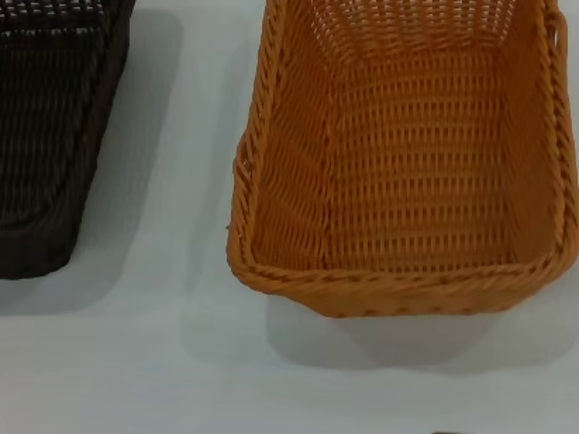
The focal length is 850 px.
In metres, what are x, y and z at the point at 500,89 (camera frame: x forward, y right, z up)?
(0.619, 0.153, 0.092)

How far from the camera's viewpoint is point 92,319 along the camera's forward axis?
58.5cm

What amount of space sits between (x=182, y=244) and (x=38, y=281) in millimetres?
103

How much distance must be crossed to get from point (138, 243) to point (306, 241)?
12.9cm

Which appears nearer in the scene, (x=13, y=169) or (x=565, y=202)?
(x=565, y=202)

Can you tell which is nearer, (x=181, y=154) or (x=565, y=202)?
(x=565, y=202)

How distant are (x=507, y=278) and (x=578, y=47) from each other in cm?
27.2

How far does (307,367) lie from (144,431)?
107mm

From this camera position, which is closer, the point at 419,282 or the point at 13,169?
the point at 419,282

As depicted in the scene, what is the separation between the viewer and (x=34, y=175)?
0.649 m

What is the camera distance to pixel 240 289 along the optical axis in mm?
574

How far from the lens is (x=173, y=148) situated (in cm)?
66.0

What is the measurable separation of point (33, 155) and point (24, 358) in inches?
6.41

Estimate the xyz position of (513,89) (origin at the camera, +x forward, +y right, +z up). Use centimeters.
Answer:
(59.1, 15.5, 8.8)

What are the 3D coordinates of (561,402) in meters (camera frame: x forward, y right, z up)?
(0.484, 0.157, -0.107)

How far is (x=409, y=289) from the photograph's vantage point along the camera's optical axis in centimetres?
45.7

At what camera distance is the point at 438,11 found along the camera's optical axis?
631 millimetres

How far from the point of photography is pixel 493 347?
51.2 centimetres

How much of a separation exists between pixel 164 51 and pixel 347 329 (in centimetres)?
31.1

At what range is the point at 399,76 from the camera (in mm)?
647

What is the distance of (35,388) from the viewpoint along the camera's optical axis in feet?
1.845
